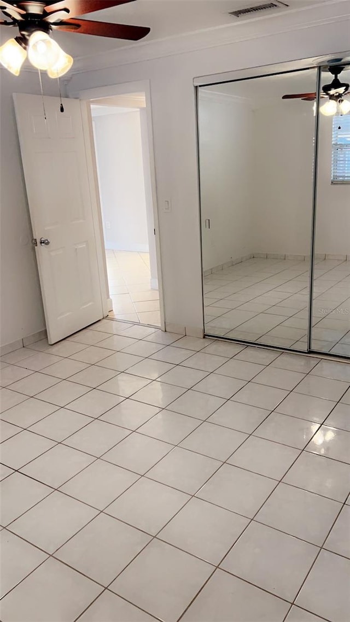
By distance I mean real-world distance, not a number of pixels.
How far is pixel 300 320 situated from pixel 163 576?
2.47 meters

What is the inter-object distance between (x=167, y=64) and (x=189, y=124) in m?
0.49

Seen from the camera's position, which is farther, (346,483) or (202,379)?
(202,379)

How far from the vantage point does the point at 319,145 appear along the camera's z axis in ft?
11.0

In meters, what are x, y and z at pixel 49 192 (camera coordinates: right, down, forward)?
(-1.08, -1.02, 4.00)

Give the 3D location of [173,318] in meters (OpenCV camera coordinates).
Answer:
(-0.01, 0.07, 4.32)

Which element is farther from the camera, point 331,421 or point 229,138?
point 229,138

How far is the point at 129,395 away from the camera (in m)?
3.20

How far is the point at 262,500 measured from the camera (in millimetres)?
2146

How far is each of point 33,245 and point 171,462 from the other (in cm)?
248

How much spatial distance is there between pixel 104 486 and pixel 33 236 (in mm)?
2460

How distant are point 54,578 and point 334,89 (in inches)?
130

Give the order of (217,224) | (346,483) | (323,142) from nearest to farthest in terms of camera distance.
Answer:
(346,483)
(323,142)
(217,224)

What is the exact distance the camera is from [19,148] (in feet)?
12.9

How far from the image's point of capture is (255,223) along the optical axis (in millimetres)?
3912

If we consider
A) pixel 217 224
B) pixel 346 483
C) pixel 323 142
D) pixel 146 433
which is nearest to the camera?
pixel 346 483

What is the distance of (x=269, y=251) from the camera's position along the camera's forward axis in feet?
12.9

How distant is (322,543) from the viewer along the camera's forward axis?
190cm

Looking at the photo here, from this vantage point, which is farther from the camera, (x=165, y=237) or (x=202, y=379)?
(x=165, y=237)

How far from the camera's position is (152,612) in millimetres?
1645

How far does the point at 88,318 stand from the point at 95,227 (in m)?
0.91

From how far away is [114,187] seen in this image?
8453 millimetres

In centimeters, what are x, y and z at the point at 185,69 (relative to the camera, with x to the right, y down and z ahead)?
(8, -188, 361)
